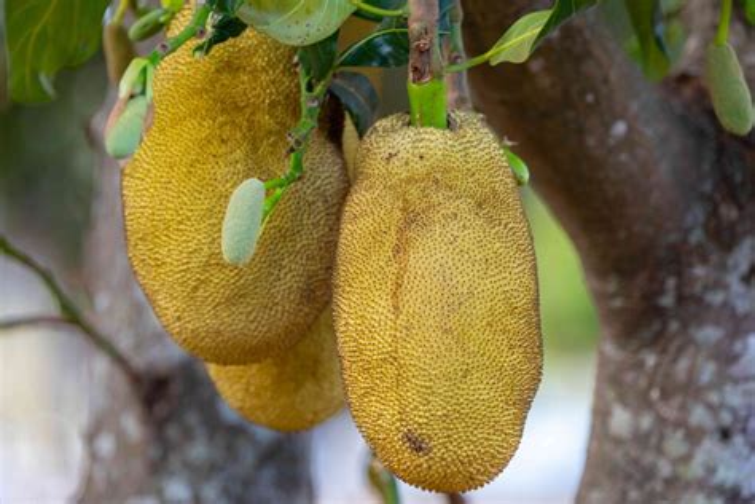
* **the small unripe fruit located at (242, 222) distance to camera (m):** 2.04
* **3D distance between the jackfruit stem located at (298, 137) and the green leaf located at (379, 50) (m):** 0.15
* **range to the ripe yellow jackfruit located at (437, 302) (m):** 2.06
* **width of the small unripe fruit located at (242, 222) in scene (m):** 0.04
